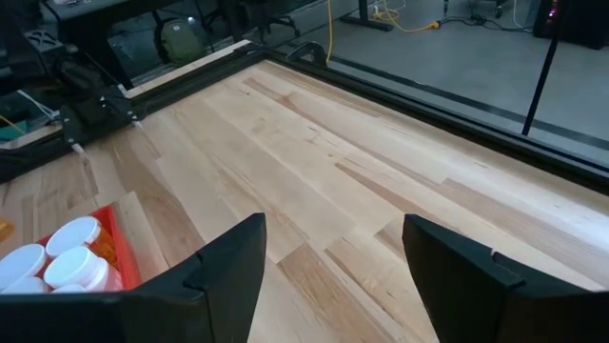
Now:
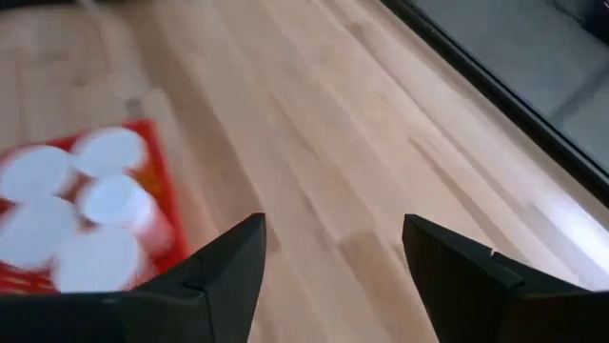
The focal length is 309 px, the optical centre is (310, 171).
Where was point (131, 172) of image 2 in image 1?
[86, 244]
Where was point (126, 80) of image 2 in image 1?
[105, 193]
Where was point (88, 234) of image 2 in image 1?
hidden
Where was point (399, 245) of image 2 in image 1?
[333, 249]
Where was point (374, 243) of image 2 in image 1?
[310, 254]
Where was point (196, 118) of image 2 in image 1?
[159, 203]
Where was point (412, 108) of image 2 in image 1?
[336, 140]
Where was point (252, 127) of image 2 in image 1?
[203, 195]
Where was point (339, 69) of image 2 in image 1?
[272, 132]
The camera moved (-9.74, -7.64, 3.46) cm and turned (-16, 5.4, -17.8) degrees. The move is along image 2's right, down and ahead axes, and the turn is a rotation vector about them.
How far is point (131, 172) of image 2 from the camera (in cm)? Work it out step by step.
In image 1: (86, 244)
Lens distortion: small
With the camera's turn undone = (86, 244) rotated by (16, -5.4, 17.8) degrees = (38, 78)
Shift in y = 78 - 172 = -94 px
Pixels from centre = 78 - 171 = -93 px
Depth = (focal length * move down - pixels from centre * move ahead) / shift = (309 * (-7.64) - (-93) * 3.46) / (-94) = (-2360.76 - (-321.78)) / (-94) = -2038.98 / (-94) = 21.7 cm
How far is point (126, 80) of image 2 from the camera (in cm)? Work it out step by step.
In image 1: (105, 193)
Lens distortion: small
With the camera's turn undone = (105, 193) rotated by (16, -5.4, 17.8) degrees = (66, 28)
Shift in x = 66 - 126 = -60 px
Pixels from centre = 66 - 310 = -244 px
Depth = (focal length * move right - pixels from centre * move ahead) / shift = (309 * (-9.74) - (-244) * 3.46) / (-60) = (-3009.66 - (-844.24)) / (-60) = -2165.42 / (-60) = 36.1 cm
